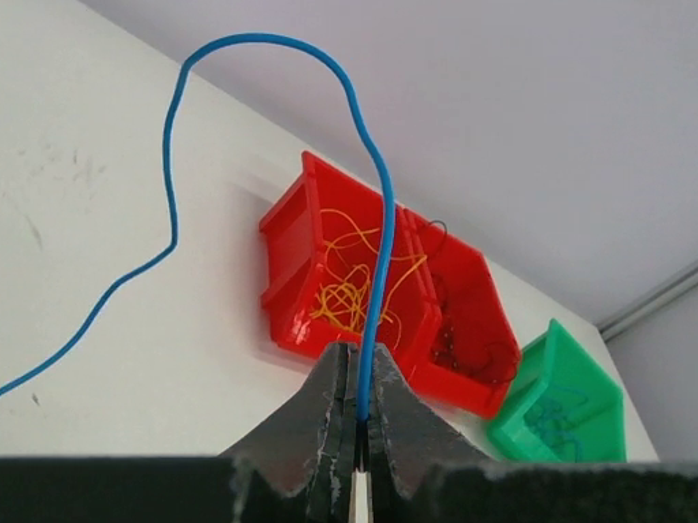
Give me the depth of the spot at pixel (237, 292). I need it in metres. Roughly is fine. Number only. 0.48
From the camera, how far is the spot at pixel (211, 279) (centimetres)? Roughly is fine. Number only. 47
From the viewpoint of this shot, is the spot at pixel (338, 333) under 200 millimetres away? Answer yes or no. No.
